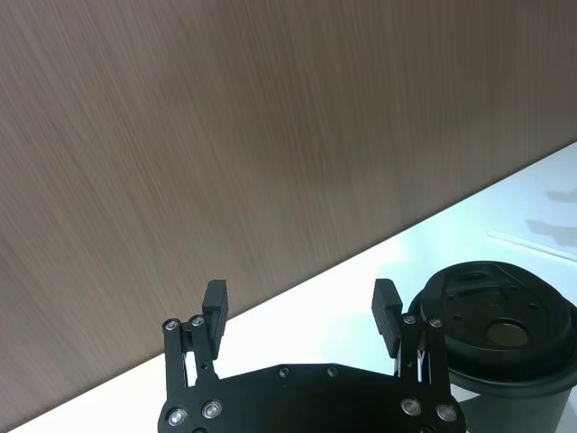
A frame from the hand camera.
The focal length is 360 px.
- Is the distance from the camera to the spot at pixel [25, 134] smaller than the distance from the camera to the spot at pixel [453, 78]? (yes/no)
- Yes
